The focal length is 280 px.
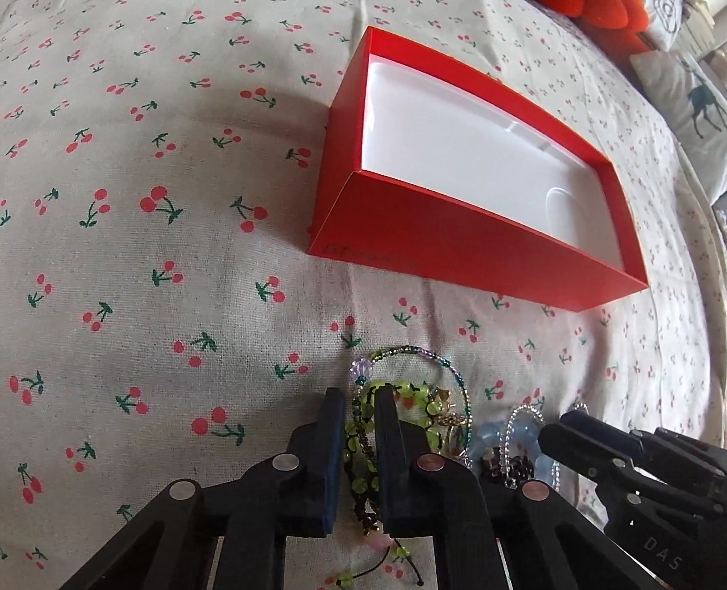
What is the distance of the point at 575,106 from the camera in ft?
0.927

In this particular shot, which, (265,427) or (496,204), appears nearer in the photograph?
(265,427)

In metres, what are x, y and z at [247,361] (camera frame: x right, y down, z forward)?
(-0.041, 0.020, 0.112)

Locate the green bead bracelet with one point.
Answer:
(359, 436)

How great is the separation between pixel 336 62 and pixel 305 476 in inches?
8.20

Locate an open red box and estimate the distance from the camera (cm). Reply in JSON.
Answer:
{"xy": [455, 236], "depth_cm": 11.1}

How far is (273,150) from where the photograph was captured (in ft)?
0.444

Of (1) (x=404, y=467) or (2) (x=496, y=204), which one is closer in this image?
(1) (x=404, y=467)

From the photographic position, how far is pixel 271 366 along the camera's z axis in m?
0.115

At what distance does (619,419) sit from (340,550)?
20.6cm

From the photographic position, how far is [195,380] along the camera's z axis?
0.339ft

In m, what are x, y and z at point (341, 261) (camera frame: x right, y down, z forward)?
(-0.009, -0.018, 0.136)

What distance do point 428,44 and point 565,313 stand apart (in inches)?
8.49

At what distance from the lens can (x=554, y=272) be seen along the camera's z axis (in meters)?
0.132

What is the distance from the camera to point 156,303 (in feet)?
0.335

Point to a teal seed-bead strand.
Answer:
(409, 350)

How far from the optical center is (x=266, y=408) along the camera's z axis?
0.111 m

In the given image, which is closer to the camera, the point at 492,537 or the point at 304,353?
the point at 492,537

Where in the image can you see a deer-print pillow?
(700,105)

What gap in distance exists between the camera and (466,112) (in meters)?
0.138

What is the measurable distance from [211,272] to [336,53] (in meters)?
0.159
